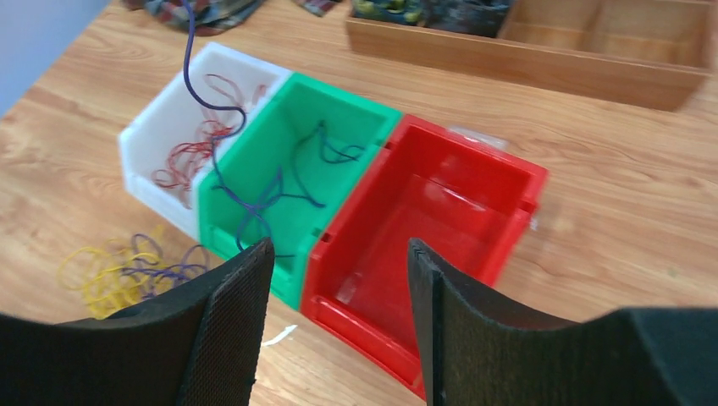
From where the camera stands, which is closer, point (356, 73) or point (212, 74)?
point (212, 74)

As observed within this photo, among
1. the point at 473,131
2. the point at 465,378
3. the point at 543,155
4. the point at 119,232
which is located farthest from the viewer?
the point at 119,232

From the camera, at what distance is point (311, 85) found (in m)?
0.34

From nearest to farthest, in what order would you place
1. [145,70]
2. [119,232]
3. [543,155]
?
1. [543,155]
2. [119,232]
3. [145,70]

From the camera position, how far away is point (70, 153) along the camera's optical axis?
18.63 inches

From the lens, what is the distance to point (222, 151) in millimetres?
320

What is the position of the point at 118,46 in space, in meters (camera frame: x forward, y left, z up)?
(0.560, 0.369, 0.241)

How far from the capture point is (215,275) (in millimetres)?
101

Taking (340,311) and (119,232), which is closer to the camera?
(340,311)

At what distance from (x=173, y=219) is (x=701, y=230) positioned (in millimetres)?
463

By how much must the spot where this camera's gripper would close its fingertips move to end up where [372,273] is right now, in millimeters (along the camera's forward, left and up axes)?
(178, -21, -46)

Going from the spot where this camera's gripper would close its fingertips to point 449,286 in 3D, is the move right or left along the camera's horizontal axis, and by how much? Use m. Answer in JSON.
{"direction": "right", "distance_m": 0.030}

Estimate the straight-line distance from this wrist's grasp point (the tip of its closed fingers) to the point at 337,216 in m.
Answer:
0.12

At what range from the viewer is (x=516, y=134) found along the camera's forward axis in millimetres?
363

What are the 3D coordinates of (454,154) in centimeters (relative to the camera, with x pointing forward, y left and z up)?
(29.5, -8.0, 3.8)

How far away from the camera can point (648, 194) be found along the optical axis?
0.31m

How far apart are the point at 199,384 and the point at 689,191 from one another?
397 millimetres

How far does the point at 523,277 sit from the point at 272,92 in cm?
27.7

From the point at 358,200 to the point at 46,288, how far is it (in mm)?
367

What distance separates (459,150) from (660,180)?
0.623 ft

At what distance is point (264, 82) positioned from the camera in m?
0.37

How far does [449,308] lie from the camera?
84 millimetres

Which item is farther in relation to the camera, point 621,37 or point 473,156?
point 621,37

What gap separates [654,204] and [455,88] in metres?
0.22

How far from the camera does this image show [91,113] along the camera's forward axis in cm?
50.1

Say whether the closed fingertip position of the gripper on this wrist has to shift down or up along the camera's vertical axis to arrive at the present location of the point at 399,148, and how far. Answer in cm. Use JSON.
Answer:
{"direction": "up", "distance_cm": 6.2}

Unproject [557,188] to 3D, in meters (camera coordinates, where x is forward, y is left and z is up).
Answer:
(0.331, -0.185, 0.012)
